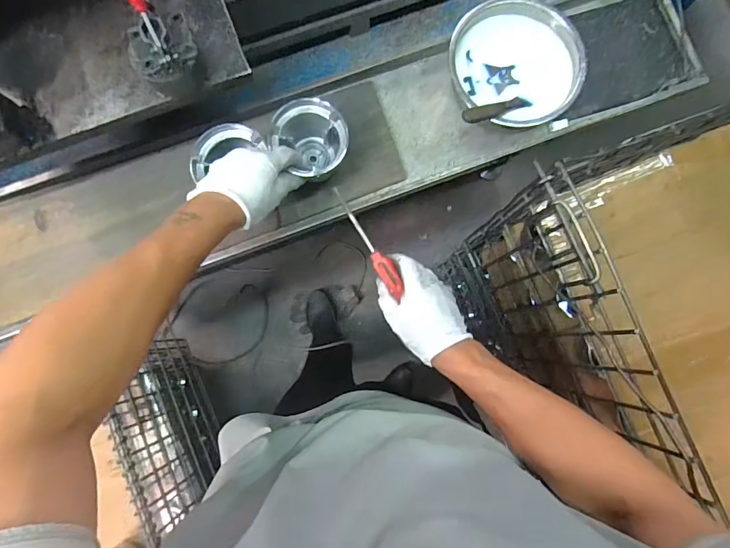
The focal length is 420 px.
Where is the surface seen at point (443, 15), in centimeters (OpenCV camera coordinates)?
(12.5, -41.4, 67.9)

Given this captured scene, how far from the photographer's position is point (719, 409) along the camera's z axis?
0.568 m

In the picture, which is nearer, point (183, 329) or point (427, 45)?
point (427, 45)

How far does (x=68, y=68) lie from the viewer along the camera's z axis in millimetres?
459

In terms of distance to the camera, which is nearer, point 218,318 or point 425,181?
point 425,181

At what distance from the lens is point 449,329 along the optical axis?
1.582ft

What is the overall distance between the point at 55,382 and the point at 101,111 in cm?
31.8

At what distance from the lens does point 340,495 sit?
0.934ft

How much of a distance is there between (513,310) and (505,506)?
24.49 inches

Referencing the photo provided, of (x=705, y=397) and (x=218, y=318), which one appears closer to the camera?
(x=705, y=397)

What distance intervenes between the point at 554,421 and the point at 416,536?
0.767ft

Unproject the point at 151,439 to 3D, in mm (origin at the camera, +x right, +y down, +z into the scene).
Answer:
(-449, 349, 892)

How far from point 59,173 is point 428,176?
494 millimetres

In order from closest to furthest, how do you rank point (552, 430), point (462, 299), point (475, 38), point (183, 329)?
point (552, 430) → point (475, 38) → point (462, 299) → point (183, 329)

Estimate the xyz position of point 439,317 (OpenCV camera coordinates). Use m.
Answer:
(0.084, 0.049, 0.477)

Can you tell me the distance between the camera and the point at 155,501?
0.804m

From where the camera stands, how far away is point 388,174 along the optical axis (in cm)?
59.2

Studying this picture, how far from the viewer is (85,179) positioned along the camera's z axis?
56.4 cm

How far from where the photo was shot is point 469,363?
1.504 ft

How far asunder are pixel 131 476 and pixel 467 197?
1.181m

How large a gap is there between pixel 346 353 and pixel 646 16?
0.959m

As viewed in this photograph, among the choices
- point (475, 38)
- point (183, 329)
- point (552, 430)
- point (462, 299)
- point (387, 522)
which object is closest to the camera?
point (387, 522)

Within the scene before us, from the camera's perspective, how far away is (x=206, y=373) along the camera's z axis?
1.285 meters
